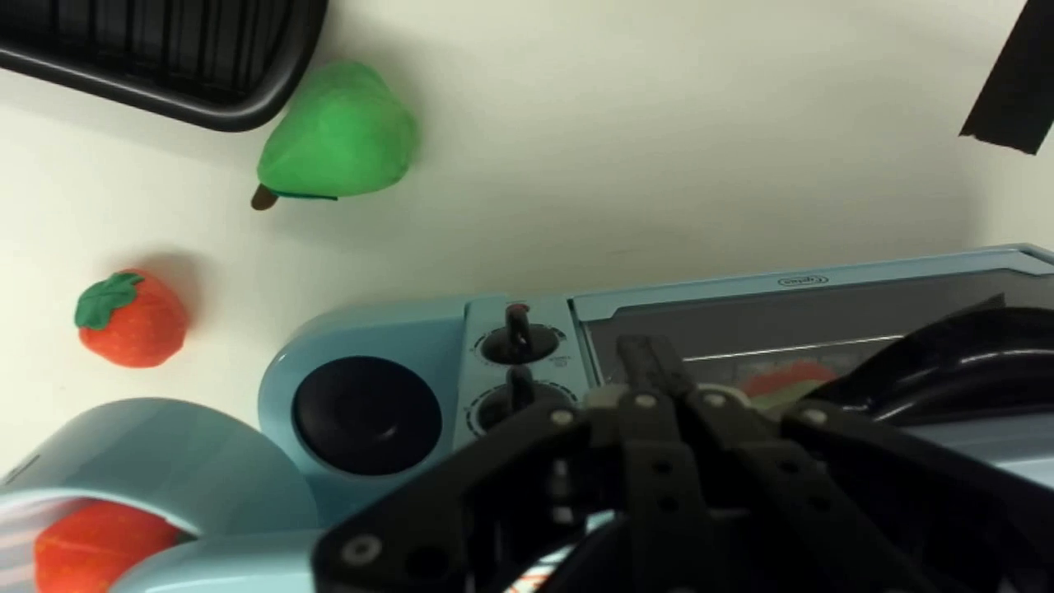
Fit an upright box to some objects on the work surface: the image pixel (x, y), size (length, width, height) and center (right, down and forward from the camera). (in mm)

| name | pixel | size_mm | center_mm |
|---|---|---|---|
| green toy pear | [343, 133] | [87, 58, 63] | [-99, -82, 302] |

